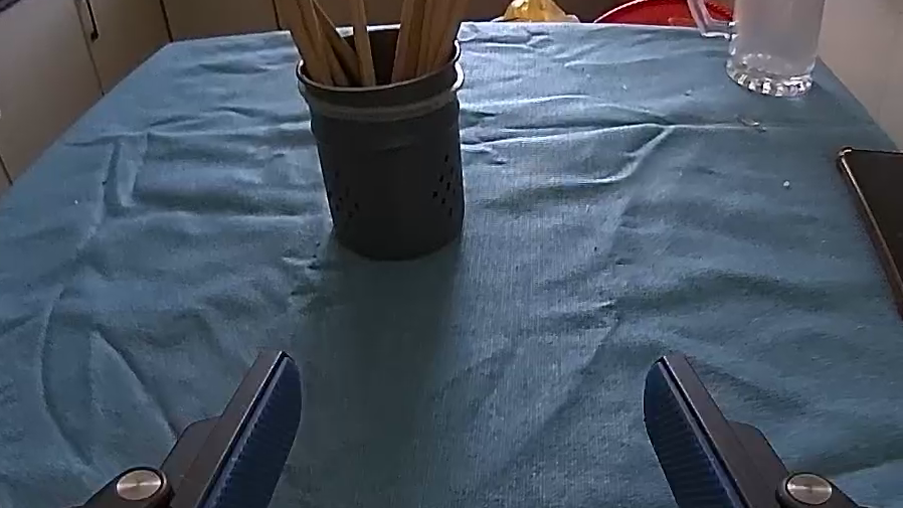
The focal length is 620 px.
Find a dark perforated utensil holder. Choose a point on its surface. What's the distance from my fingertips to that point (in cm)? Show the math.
Where the fingertips would meet: pixel (476, 369), depth ≈ 12.9 cm
Dark perforated utensil holder: pixel (389, 142), depth ≈ 28.5 cm
Forward = object depth - fingertip depth = 28.5 - 12.9 = 15.6 cm
Right of the fingertips ≈ -3.9 cm
Down from the fingertips ≈ -6.3 cm
Straight-line distance = √(forward² + right² + down²) = √(15.6² + (-3.9)² + (-6.3)²) = 17.3 cm
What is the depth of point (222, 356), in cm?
27.5
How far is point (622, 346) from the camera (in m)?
0.271
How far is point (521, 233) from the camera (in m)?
0.341
